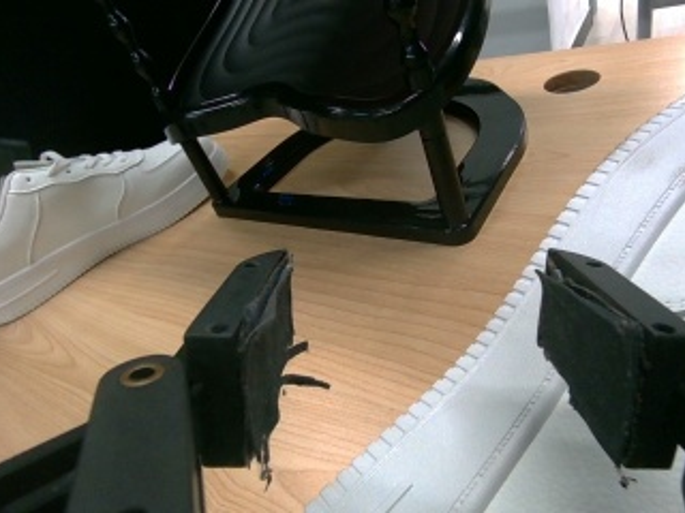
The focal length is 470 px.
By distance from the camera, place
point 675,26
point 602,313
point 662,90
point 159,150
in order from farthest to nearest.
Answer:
1. point 675,26
2. point 159,150
3. point 662,90
4. point 602,313

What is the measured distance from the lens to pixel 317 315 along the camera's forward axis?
301 millimetres

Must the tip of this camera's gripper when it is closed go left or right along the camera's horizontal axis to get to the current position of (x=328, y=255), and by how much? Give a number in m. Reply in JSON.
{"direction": "left", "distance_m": 0.027}

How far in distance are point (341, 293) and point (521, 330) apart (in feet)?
0.605

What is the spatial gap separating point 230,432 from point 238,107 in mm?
294

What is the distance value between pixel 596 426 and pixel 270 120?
59.4 cm

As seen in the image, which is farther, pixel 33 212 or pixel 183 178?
pixel 183 178

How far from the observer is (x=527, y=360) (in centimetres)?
12.3

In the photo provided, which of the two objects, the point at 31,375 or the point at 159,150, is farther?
the point at 159,150

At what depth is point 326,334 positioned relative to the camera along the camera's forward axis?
285 millimetres

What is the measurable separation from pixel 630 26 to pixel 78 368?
2.080m

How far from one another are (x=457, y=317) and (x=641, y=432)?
0.192 meters

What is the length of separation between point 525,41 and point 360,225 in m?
1.615

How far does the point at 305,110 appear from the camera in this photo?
0.289m

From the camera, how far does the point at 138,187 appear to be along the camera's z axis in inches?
17.81

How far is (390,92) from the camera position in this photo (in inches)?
10.12

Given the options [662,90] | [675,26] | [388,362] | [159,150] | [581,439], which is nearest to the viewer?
[581,439]

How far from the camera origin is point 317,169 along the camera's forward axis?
0.457m

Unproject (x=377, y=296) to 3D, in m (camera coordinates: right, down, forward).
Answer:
(0.023, 0.025, 0.294)

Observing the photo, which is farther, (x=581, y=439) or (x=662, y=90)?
(x=662, y=90)

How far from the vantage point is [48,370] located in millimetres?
361

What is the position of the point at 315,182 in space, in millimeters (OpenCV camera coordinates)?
(-24, -69, 438)

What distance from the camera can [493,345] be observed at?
13.5cm

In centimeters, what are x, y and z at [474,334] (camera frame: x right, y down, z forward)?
(7.0, 4.2, 24.4)

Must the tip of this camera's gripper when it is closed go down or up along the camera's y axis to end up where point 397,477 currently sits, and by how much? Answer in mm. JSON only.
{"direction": "down", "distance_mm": 49}

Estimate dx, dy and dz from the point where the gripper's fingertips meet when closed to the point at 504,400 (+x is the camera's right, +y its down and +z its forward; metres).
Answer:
(0.025, 0.031, 0.007)

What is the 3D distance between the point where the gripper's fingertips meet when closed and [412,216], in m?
0.219
